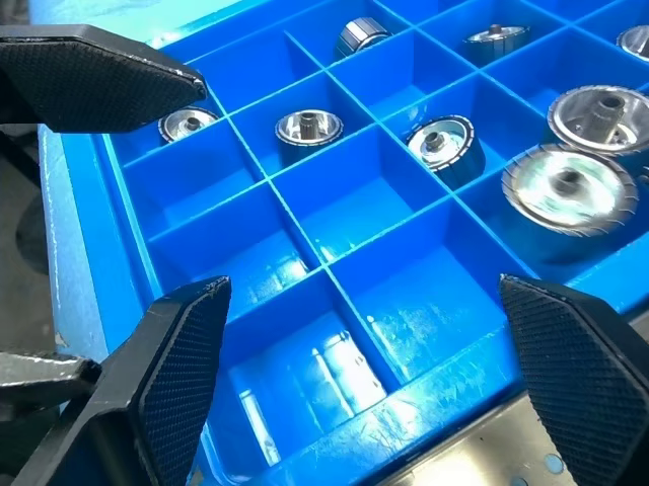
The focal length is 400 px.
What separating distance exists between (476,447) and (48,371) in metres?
0.14

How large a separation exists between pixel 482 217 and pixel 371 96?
104mm

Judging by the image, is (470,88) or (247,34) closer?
(470,88)

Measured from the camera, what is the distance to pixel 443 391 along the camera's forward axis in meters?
0.10

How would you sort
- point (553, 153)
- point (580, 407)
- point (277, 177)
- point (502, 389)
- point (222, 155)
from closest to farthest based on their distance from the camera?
point (580, 407)
point (502, 389)
point (553, 153)
point (277, 177)
point (222, 155)

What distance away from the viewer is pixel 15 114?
10.5 centimetres

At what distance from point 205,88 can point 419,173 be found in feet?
0.32

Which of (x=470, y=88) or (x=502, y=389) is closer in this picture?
(x=502, y=389)

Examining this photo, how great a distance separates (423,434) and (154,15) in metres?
0.41

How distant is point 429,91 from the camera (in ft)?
0.76

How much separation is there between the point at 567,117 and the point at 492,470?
0.14 metres

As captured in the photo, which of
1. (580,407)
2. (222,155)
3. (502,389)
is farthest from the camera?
(222,155)

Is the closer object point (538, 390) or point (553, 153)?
point (538, 390)

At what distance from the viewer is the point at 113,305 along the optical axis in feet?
0.42

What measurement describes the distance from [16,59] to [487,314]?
0.17m

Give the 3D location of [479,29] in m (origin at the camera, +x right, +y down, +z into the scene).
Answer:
(0.094, -0.125, 0.231)

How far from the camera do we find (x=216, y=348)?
3.60 inches

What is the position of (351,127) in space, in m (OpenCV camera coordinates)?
(0.017, -0.061, 0.208)

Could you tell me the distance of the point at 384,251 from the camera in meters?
0.16

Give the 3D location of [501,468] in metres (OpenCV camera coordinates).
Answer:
(0.066, 0.081, 0.143)

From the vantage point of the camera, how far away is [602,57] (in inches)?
7.56

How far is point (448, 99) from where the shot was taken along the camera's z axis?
0.631ft

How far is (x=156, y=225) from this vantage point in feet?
0.62
